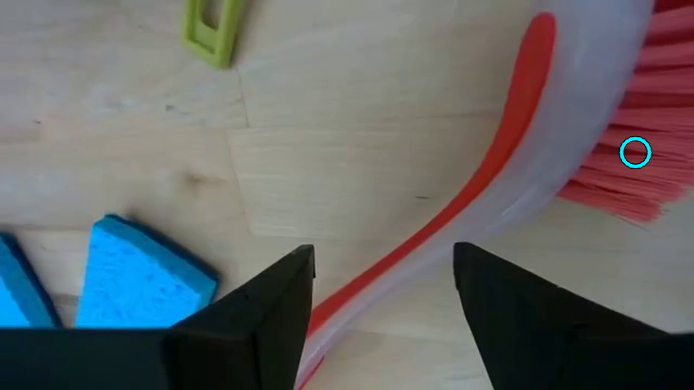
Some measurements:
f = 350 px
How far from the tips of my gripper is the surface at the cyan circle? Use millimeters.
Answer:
Approximately 77 millimeters.
